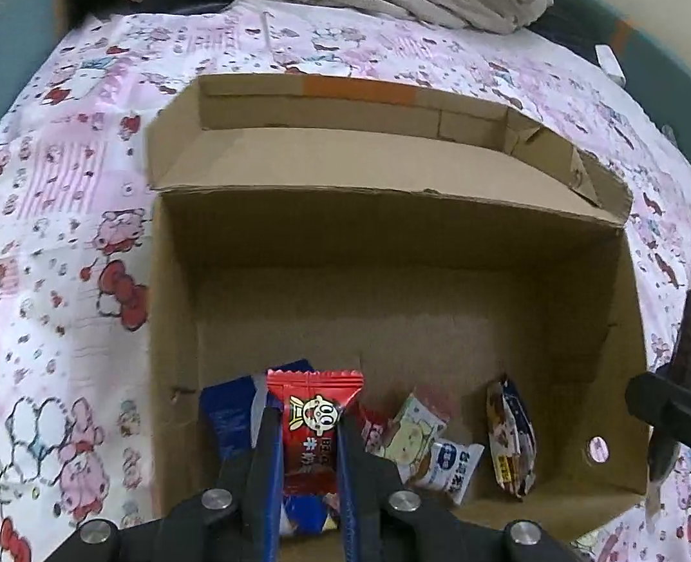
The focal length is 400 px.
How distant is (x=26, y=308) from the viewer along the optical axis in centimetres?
24.3

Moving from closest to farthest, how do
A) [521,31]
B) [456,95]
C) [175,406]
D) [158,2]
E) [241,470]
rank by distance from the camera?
[241,470] → [175,406] → [456,95] → [158,2] → [521,31]

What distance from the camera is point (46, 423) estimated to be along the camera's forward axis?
0.204 m

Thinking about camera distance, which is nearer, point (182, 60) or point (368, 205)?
point (368, 205)

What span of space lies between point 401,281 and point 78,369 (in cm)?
24.1

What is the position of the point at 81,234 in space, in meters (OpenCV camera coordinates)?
(-0.225, -0.046, 0.286)

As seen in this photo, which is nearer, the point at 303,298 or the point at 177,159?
the point at 177,159

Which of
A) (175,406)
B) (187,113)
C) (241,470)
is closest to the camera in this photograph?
(241,470)

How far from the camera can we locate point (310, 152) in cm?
22.3

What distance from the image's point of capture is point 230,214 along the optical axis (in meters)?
0.179

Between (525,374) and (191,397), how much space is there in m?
0.242

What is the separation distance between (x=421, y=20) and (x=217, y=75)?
0.675 metres

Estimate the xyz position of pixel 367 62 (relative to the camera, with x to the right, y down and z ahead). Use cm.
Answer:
(3.9, -32.5, 52.6)

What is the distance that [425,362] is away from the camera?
10.49 inches

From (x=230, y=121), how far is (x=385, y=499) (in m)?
0.308

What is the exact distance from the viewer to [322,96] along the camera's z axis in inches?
12.26

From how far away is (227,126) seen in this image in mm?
303

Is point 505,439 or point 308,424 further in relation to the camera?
point 505,439

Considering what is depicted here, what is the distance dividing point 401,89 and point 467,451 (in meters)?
0.295

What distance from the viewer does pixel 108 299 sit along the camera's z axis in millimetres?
262

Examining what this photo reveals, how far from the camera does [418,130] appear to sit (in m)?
0.343

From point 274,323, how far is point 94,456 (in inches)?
6.08

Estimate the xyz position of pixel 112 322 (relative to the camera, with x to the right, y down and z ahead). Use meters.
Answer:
(-0.170, 0.027, 0.254)
